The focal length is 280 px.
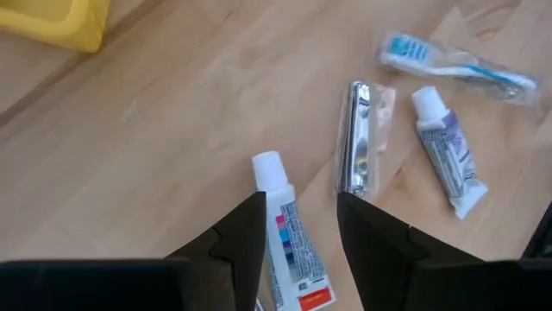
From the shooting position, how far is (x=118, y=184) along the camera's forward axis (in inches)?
5.53

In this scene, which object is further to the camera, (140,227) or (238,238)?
(140,227)

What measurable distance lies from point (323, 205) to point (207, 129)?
0.281ft

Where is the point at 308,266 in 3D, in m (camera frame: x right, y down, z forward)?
(0.018, 0.064, 0.165)

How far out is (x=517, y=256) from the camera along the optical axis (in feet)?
0.786

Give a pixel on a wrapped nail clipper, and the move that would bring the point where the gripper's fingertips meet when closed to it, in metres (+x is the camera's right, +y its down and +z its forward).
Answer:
(355, 137), offset (0.038, -0.032, 0.065)

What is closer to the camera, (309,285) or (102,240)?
(102,240)

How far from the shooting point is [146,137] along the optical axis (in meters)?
0.145

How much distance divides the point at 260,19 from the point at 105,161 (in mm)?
115

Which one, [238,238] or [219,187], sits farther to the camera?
[219,187]

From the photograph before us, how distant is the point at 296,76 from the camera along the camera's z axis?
0.565 feet

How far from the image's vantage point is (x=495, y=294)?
38mm

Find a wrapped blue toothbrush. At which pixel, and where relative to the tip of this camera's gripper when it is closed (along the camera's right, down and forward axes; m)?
[453,64], offset (0.125, -0.091, 0.104)

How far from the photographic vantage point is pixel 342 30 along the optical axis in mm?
183

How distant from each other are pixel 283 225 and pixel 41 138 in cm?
12.4

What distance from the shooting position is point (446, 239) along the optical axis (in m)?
0.213

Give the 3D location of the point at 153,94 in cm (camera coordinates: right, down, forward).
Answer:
(-6.5, -3.3, 14.6)

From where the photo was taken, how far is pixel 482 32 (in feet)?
0.741

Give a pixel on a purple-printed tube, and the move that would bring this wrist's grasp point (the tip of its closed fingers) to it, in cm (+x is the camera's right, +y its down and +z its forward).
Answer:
(444,151), offset (10.4, -2.4, 8.1)

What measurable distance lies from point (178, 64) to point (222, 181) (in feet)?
0.223
